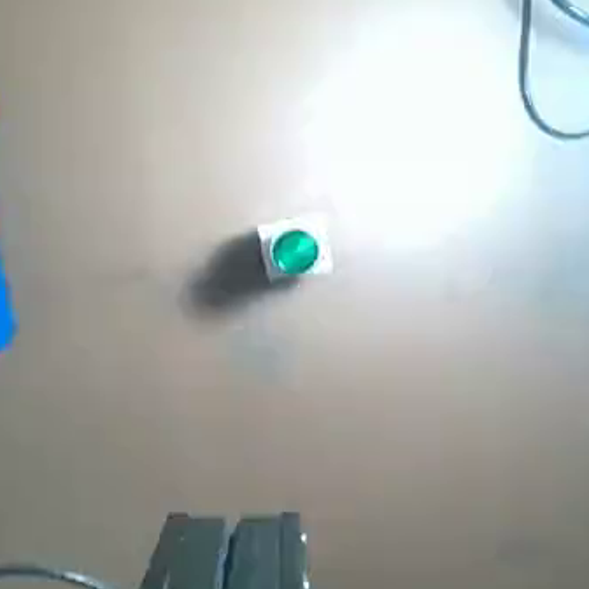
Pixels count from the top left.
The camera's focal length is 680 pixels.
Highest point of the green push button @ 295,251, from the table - 3.2 inches
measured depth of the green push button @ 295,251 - 13.5 inches
